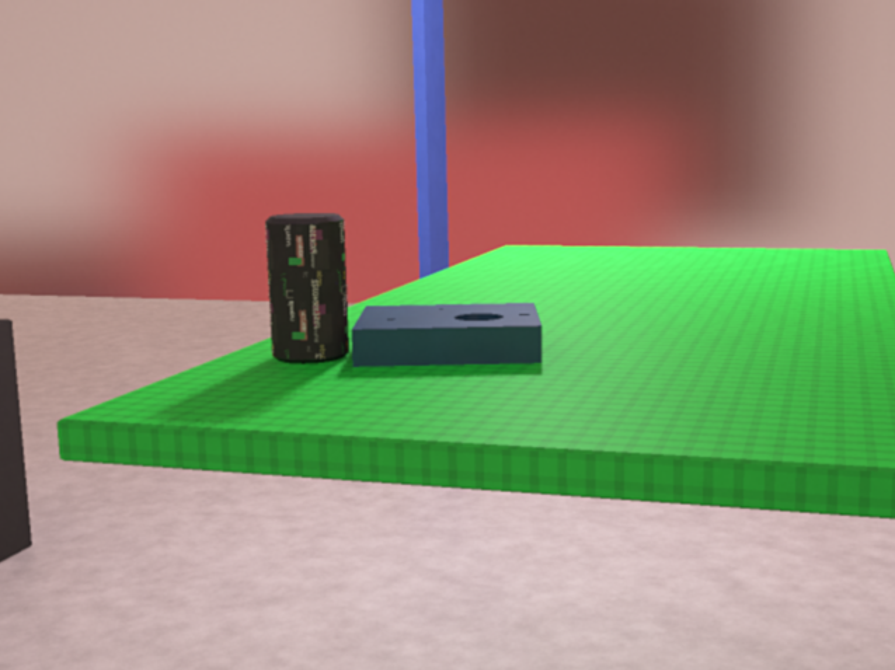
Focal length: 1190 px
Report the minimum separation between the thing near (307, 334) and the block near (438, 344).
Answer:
Around 0.7 centimeters
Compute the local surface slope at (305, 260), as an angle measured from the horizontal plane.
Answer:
Around 90 deg
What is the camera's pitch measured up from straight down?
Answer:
Around 80 deg
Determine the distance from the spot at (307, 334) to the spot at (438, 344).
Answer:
Around 10.9 centimeters
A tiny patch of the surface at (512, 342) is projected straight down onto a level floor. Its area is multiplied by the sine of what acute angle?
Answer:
Around 0 deg
